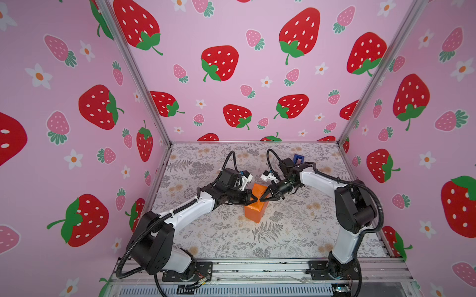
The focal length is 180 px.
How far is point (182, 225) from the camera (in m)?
0.500
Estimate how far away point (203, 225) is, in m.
0.885
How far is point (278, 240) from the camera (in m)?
0.839
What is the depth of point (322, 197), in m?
0.980
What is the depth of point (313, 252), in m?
0.804
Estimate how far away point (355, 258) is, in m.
0.634
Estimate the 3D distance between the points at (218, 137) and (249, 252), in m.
0.753
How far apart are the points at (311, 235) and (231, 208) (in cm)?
40.9
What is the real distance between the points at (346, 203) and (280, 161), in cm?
35.2
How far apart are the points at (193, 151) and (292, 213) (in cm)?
71.9
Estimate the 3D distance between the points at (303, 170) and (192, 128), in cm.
79.5
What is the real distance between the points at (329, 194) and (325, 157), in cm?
64.2
